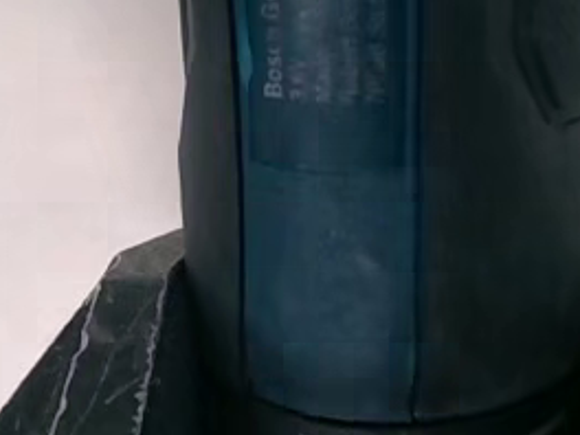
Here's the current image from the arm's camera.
The distance between the lens and the barrel at (383, 77) is 6.0 centimeters.
The straight-line distance between the spot at pixel (198, 409) and the barrel at (383, 77) is 3.8 centimeters.
A straight line from the spot at pixel (534, 275) to the spot at pixel (117, 392) would be 3.4 centimeters long.
